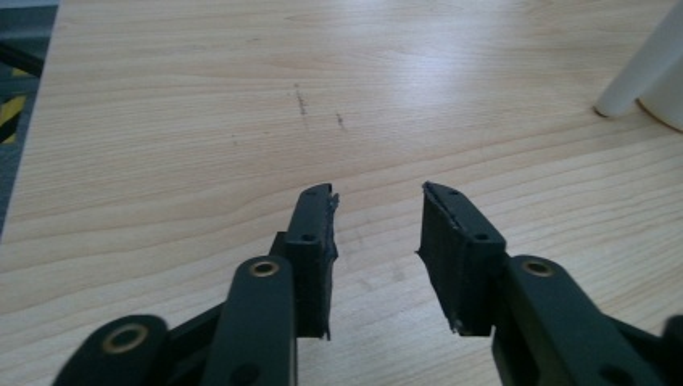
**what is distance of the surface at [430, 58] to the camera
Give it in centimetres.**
25.8 centimetres, roughly.

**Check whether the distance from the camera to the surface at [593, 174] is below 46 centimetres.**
yes

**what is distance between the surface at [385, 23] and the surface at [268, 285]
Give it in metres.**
My estimate is 0.268 metres.

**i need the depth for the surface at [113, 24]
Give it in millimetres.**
Its depth is about 244 millimetres.

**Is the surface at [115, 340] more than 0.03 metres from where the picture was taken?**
yes

